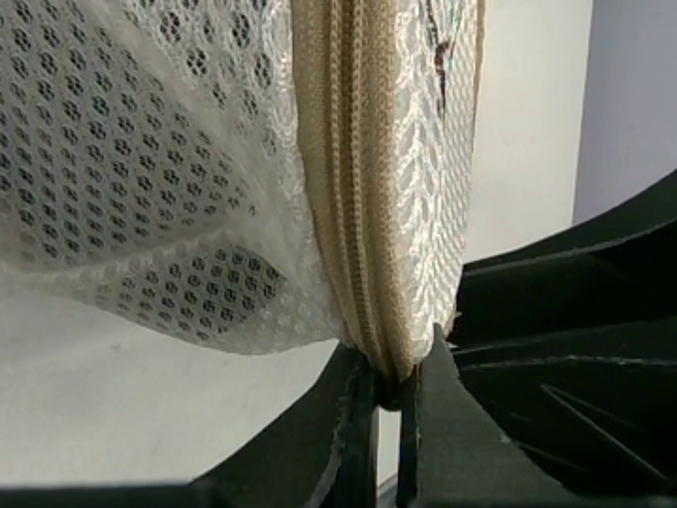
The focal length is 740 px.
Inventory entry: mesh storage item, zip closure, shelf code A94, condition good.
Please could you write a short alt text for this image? Close-up of black gripper fingers holding white mesh fabric with a beige zip.
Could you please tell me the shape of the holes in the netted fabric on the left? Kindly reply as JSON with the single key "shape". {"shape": "roughly round"}
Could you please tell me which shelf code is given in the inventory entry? The shelf code given is A94.
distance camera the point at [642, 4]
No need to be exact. From the viewpoint of this photo, the point at [642, 4] is 71 centimetres away.
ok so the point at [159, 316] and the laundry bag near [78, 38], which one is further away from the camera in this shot Between the point at [159, 316] and the laundry bag near [78, 38], the object deeper in the scene is the point at [159, 316].
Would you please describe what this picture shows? A dark two-fingered gripper is pinching a white mesh item along its beige zipper, above a pale surface.
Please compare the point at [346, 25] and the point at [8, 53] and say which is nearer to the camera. Of the two, the point at [346, 25] and the point at [8, 53], the one nearest the camera is the point at [346, 25].
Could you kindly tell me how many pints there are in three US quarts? Six US pints.
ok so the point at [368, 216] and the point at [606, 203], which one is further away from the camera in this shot Between the point at [368, 216] and the point at [606, 203], the greater distance from the camera belongs to the point at [606, 203].
